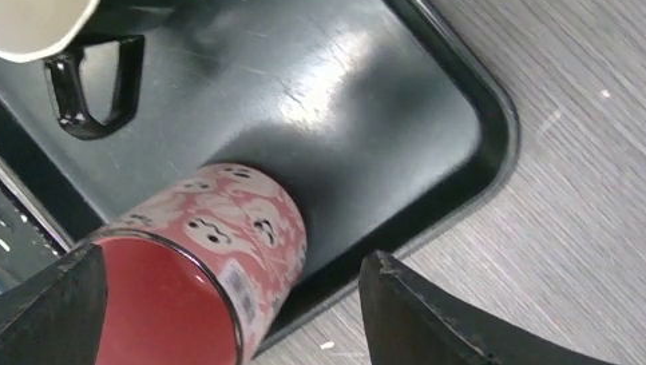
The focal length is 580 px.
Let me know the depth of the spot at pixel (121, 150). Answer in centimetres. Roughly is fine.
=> 34 centimetres
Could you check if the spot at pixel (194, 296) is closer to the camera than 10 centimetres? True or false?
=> false
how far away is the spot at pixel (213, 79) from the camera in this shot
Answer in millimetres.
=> 314 millimetres
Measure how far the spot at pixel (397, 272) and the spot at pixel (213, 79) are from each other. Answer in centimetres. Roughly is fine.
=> 22 centimetres
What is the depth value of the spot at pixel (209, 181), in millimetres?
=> 280 millimetres
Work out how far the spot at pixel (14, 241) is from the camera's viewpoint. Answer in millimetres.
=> 371 millimetres
